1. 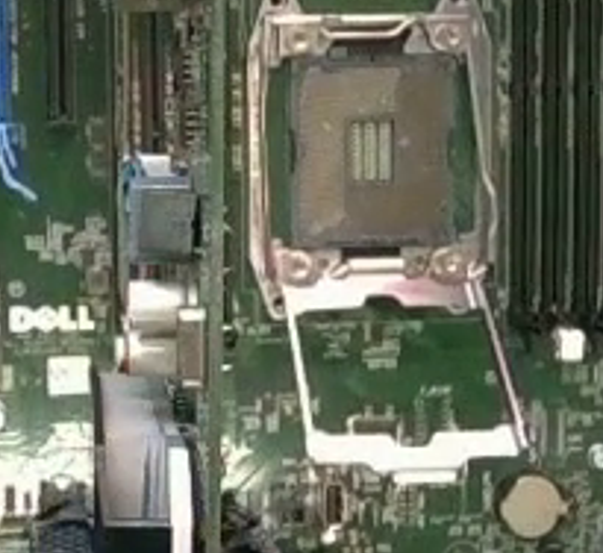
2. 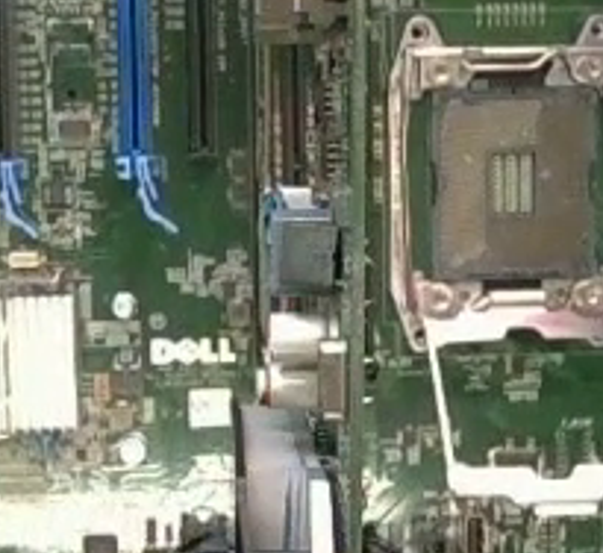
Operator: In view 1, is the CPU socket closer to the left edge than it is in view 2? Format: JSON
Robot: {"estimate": "yes"}
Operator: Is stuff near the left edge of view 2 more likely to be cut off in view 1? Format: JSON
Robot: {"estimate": "yes"}
